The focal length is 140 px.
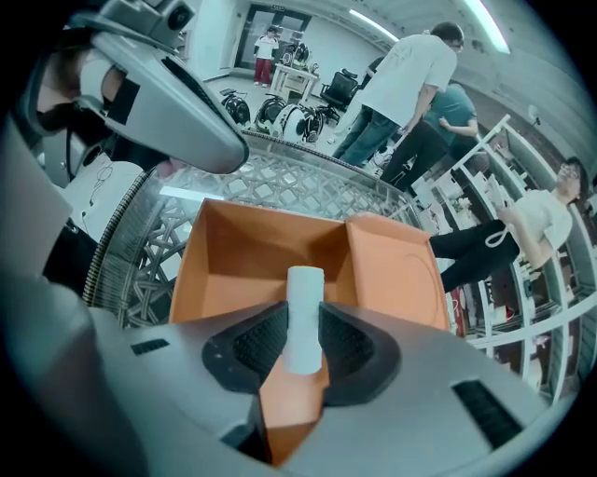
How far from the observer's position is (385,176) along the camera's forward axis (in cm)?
150.3

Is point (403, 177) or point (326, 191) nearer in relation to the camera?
point (326, 191)

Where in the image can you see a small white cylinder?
(304, 289)

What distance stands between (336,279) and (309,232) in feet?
0.219

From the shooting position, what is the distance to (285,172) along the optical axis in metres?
0.245

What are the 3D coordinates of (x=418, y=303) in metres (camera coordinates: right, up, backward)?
(0.118, -0.073, -0.110)

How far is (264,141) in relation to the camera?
0.254 meters

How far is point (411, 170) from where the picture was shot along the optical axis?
4.441 ft

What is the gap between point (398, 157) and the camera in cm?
125.7

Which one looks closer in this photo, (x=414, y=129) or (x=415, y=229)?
(x=415, y=229)

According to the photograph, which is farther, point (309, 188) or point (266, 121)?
point (266, 121)

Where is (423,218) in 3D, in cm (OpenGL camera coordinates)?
(126.0, 15.0, -120.5)

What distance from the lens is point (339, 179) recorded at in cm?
29.6

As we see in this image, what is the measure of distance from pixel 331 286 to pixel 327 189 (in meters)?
0.184

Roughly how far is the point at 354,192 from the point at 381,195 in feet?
0.344

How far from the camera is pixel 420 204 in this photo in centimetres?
167.7

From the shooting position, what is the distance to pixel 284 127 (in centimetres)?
121.5

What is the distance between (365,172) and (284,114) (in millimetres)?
1373
